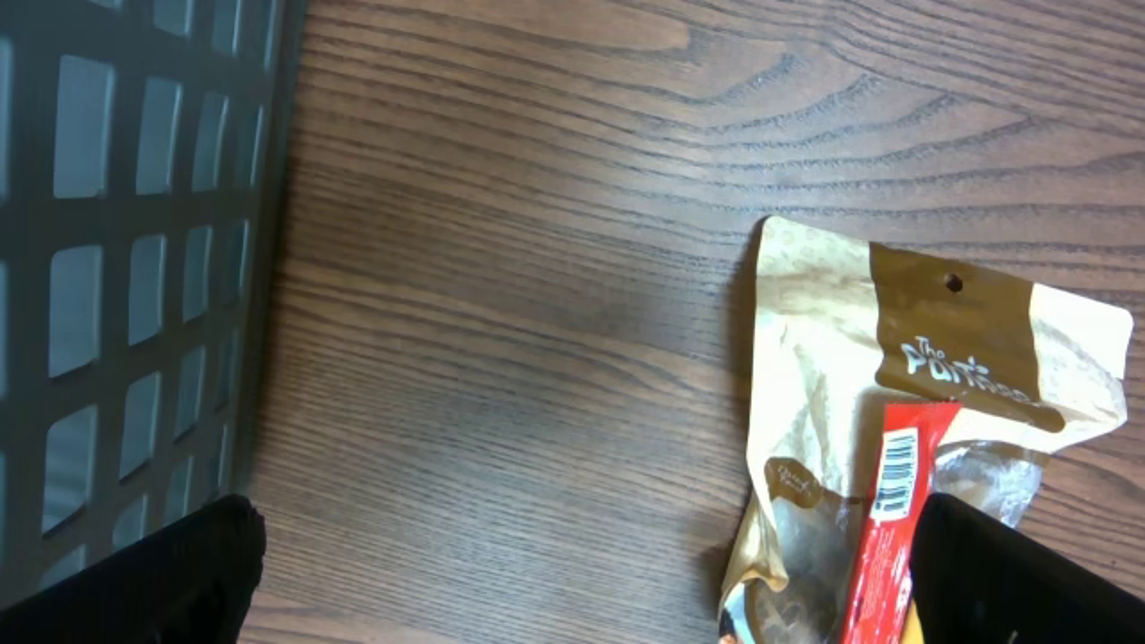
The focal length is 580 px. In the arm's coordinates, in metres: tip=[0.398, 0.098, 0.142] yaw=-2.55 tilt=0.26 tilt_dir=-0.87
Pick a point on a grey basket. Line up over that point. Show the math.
Grey basket: at (145, 81)
Going straight down, the gripper lands at: (583, 334)
Offset right in the picture ≈ -0.106 m
Offset up in the picture ≈ 0.081 m
Picture right, in the arm's axes = (cos(yaw), sin(yaw)) = (cos(-2.55), sin(-2.55)) = (-0.830, -0.558)
Picture up, in the arm's axes = (-sin(yaw), cos(yaw)) = (0.558, -0.830)
Move = offset right * picture right + offset up * picture up = -0.106 * (-0.830, -0.558) + 0.081 * (0.558, -0.830) = (0.133, -0.008) m
Target = tip + move = (0.398, 0.098) + (0.133, -0.008) = (0.531, 0.090) m
Distance to move = sqrt(0.133^2 + (-0.008)^2) = 0.133 m
Lined up before the move (within 0.02 m)? 0.133 >= 0.02, so no
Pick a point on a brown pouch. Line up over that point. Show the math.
Brown pouch: at (891, 324)
Going straight down, the gripper lands at: (583, 334)
Offset right in the picture ≈ 0.114 m
Offset up in the picture ≈ 0.012 m
Picture right, in the arm's axes = (cos(yaw), sin(yaw)) = (cos(-2.55), sin(-2.55)) = (-0.830, -0.558)
Picture up, in the arm's axes = (-sin(yaw), cos(yaw)) = (0.558, -0.830)
Move = offset right * picture right + offset up * picture up = 0.114 * (-0.830, -0.558) + 0.012 * (0.558, -0.830) = (-0.088, -0.074) m
Target = tip + move = (0.398, 0.098) + (-0.088, -0.074) = (0.310, 0.024) m
Distance to move = sqrt((-0.088)^2 + (-0.074)^2) = 0.115 m
Lined up before the move (within 0.02 m)? 0.115 >= 0.02, so no
